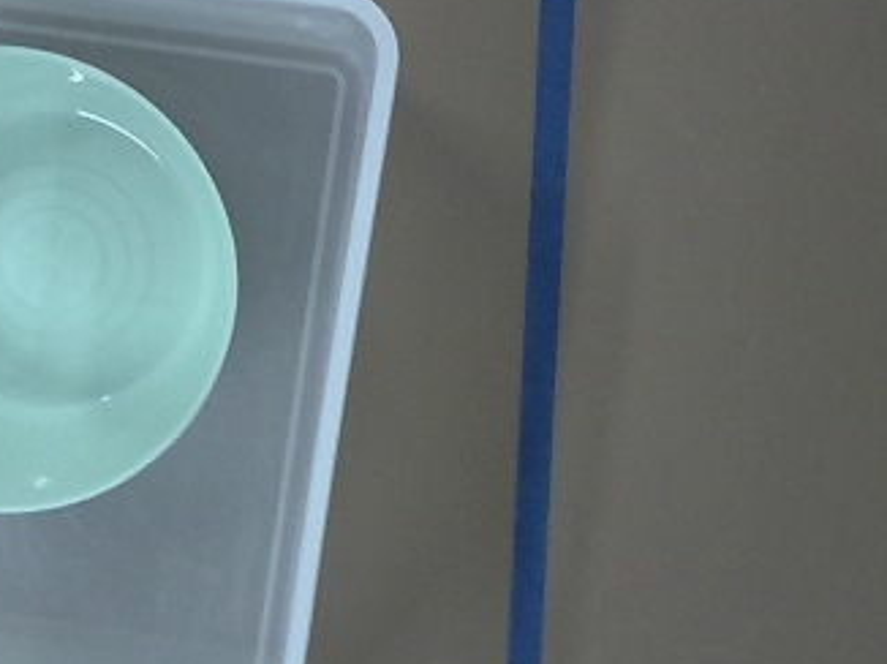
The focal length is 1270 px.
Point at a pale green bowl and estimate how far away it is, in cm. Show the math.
Pixel: (4, 259)
Edges: (2, 47), (2, 510)
Span in pixels = 510 - 47 = 463 px
True span ≈ 11.8 cm
Distance = focal length × true span / span in pixels = 1270 × 11.8 / 463 = 32.4 cm
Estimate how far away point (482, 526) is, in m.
0.364
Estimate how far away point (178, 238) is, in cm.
35.6
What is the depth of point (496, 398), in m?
0.361
